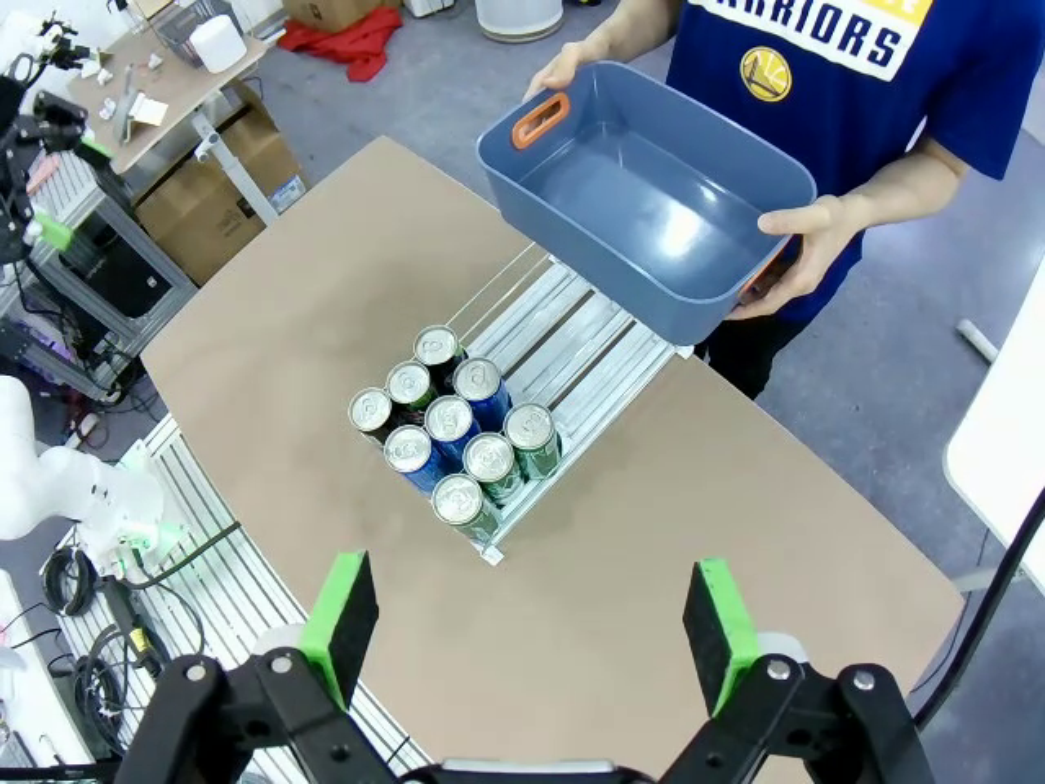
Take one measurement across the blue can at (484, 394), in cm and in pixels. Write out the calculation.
True size: about 4.2 cm
Edge pixels: (469, 402), (504, 384)
Size in pixels = sqrt((504 - 469)^2 + (402 - 384)^2) = 39 px
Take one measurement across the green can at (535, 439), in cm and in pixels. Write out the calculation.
True size: about 4.4 cm
Edge pixels: (514, 448), (556, 432)
Size in pixels = sqrt((556 - 514)^2 + (448 - 432)^2) = 45 px
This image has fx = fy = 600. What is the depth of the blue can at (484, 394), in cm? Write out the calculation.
Depth = focal length * true size / size in pixels = 600 * 4.2 / 39 = 64.6 cm
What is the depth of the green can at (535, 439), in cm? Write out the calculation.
Depth = focal length * true size / size in pixels = 600 * 4.4 / 45 = 58.7 cm
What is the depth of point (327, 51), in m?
2.40
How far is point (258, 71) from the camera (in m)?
2.54
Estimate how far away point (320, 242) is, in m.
0.91
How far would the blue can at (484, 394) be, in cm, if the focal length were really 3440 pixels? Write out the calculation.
Depth = focal length * true size / size in pixels = 3440 * 4.2 / 39 = 370.5 cm
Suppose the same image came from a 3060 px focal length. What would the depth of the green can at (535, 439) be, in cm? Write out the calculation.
Depth = focal length * true size / size in pixels = 3060 * 4.4 / 45 = 299.2 cm
